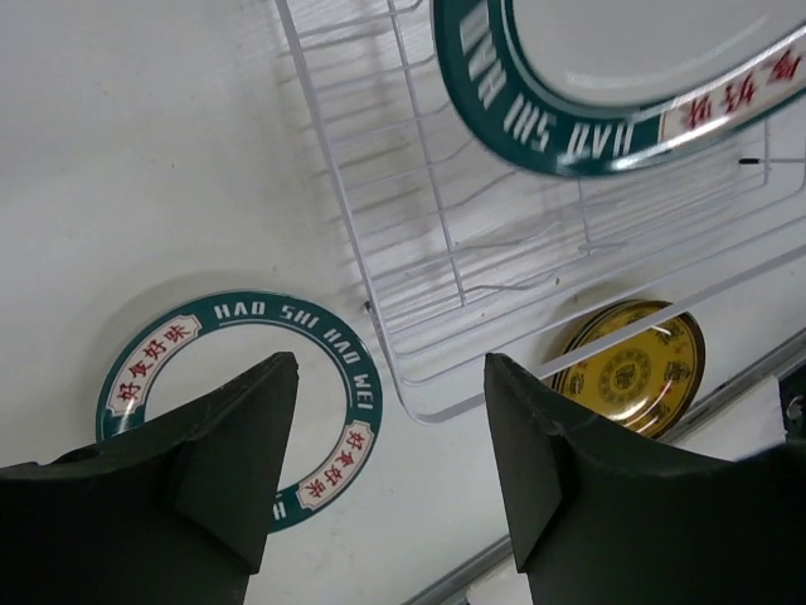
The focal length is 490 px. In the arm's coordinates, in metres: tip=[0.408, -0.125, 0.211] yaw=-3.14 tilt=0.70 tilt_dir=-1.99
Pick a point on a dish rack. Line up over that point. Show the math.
Dish rack: pixel (482, 257)
Spot straight below the gripper: (302, 263)
Error right in the image ≈ 0.136 m
Error up in the image ≈ -0.004 m
Image right, in the arm's axes = (cos(yaw), sin(yaw)) = (cos(-3.14), sin(-3.14)) = (-1.000, -0.002)
Image up, in the arm's axes = (-sin(yaw), cos(yaw)) = (0.002, -1.000)
Move = error right × image right + error up × image up = 0.136 × (-1.000, -0.002) + (-0.004) × (0.002, -1.000) = (-0.136, 0.004) m
Target = tip + move = (0.408, -0.125) + (-0.136, 0.004) = (0.272, -0.121) m
Length of the move = √((-0.136)² + 0.004²) = 0.136 m
Lined up before the move (within 0.02 m)? 0.136 ≥ 0.02, so no
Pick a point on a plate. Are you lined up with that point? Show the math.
Plate: pixel (572, 88)
Spot straight below the gripper: (302, 263)
Error right in the image ≈ 0.069 m
Error up in the image ≈ 0.082 m
Image right, in the arm's axes = (cos(yaw), sin(yaw)) = (cos(-3.14), sin(-3.14)) = (-1.000, -0.002)
Image up, in the arm's axes = (-sin(yaw), cos(yaw)) = (0.002, -1.000)
Move = error right × image right + error up × image up = 0.069 × (-1.000, -0.002) + 0.082 × (0.002, -1.000) = (-0.069, -0.082) m
Target = tip + move = (0.408, -0.125) + (-0.069, -0.082) = (0.339, -0.207) m
Length of the move = √((-0.069)² + (-0.082)²) = 0.107 m
Lined up (within 0.02 m)? 0.107 ≥ 0.02, so no
